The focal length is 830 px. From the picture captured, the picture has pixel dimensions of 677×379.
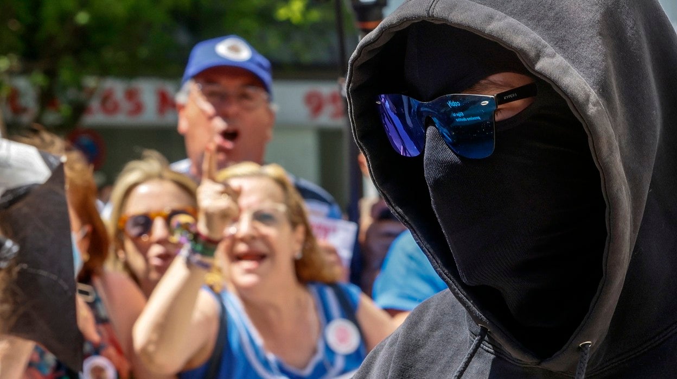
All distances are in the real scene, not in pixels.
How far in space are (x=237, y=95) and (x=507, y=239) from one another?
3.20 metres

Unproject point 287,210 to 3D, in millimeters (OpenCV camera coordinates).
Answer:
(-225, 92, 3670)

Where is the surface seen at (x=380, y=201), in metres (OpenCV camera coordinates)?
(0.22, 0.06, 4.38)

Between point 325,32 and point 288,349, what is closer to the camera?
point 288,349

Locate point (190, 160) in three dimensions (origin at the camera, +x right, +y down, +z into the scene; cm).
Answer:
(-78, -15, 438)

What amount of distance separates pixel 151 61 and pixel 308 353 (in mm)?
8910

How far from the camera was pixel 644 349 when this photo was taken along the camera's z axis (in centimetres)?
138

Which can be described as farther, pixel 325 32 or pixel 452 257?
pixel 325 32

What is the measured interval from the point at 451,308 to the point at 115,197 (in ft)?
8.01

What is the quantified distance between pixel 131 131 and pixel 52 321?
552 inches

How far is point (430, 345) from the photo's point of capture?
168 cm

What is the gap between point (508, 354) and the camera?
1.57m

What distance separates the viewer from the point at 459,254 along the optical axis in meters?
1.52

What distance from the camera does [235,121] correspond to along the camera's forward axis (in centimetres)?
432

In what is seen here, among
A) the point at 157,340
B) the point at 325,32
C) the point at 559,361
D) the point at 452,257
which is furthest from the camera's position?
the point at 325,32

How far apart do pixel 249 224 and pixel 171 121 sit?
12.5m

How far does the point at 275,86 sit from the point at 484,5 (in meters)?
14.2

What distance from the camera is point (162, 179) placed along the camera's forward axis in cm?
380

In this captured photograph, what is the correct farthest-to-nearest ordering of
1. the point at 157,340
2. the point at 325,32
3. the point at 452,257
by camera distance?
1. the point at 325,32
2. the point at 157,340
3. the point at 452,257

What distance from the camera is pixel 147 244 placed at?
3672 millimetres

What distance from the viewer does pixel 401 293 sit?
3492 millimetres

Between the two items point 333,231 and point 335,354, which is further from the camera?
point 333,231

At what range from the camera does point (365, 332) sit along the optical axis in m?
3.46
